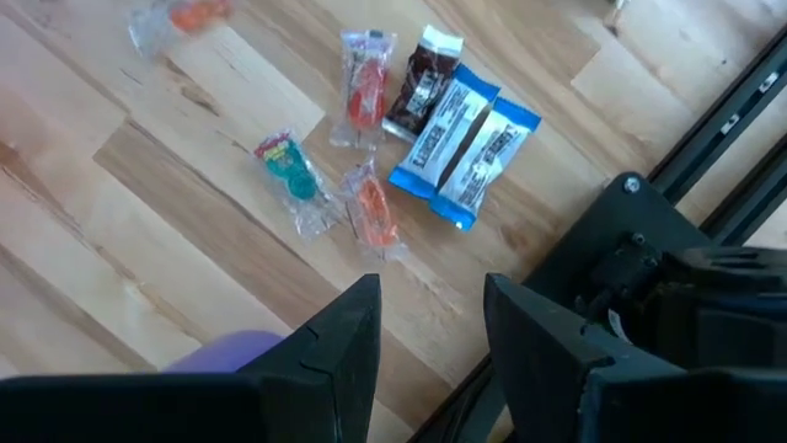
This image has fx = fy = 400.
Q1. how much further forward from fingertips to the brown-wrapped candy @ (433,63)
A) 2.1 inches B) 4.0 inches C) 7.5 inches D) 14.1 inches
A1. C)

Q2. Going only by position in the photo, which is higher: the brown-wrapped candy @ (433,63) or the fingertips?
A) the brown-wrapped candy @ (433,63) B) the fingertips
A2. A)

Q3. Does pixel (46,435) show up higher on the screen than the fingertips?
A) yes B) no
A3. B)

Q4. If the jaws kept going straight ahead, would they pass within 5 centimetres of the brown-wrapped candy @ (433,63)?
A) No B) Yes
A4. A)

